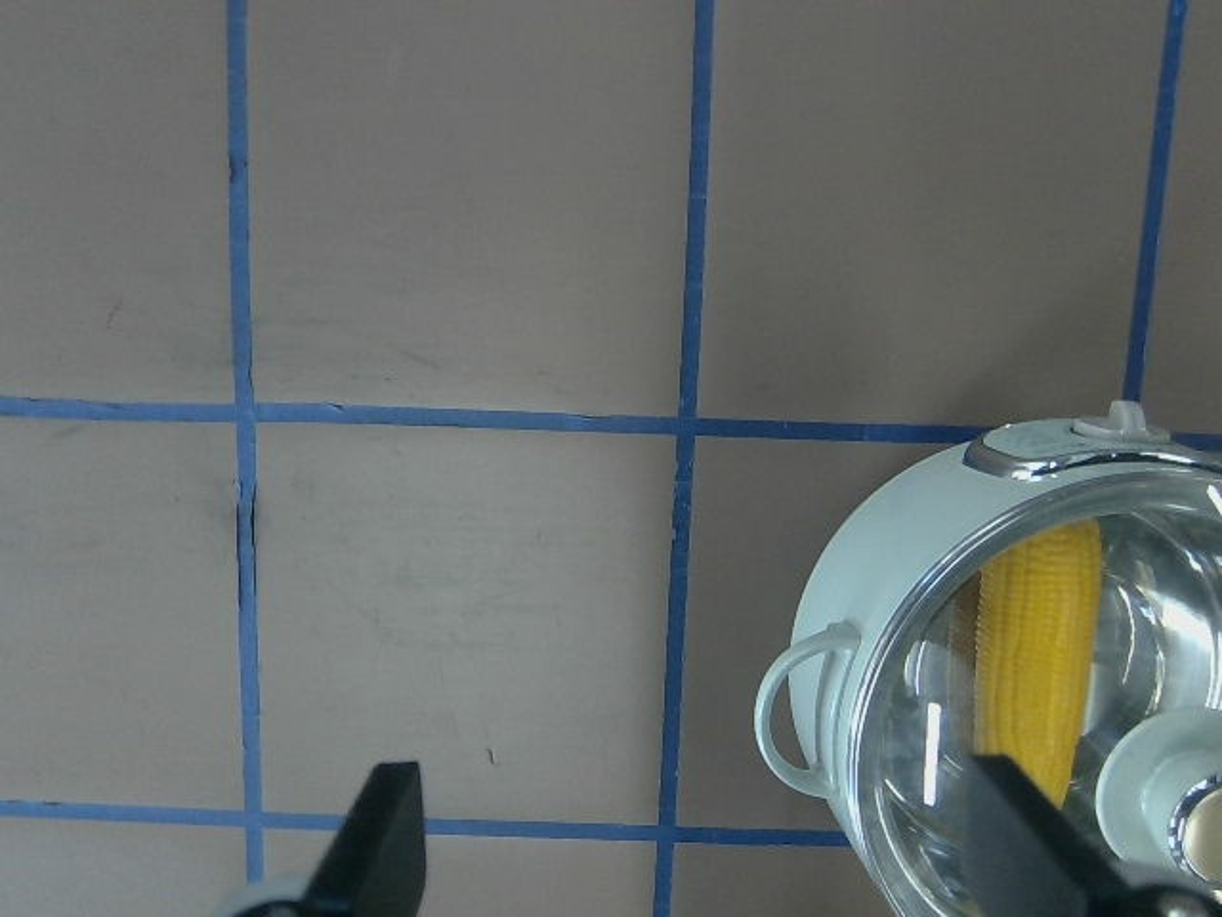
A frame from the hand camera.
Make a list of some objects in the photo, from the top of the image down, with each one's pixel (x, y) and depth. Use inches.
- yellow corn cob: [1039, 598]; 15.5 in
- glass pot lid: [1075, 637]; 15.5 in
- white pot: [860, 713]; 14.3 in

